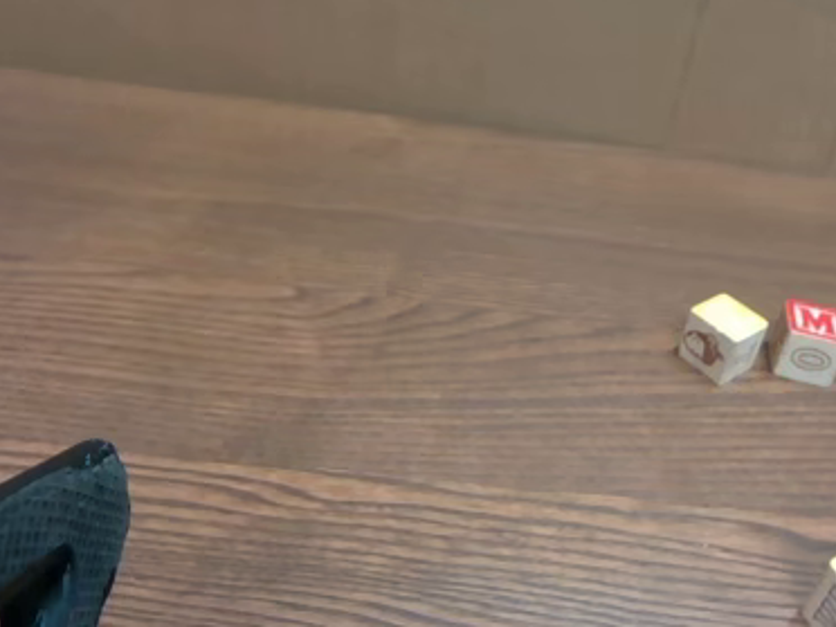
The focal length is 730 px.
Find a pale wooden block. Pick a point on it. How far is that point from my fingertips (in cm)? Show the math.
Where the fingertips would meet: pixel (489, 482), depth ≈ 9.5 cm
Pale wooden block: pixel (727, 326), depth ≈ 36.7 cm
Ahead = object depth − fingertip depth = 36.7 − 9.5 = 27.2 cm
Right of the fingertips ≈ 11.7 cm
Down from the fingertips ≈ 1.8 cm
Total distance = √(ahead² + right² + down²) = √(27.2² + 11.7² + 1.8²) = 29.7 cm
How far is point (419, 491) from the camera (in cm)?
29.4
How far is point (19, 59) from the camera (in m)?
0.619
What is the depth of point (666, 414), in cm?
35.0
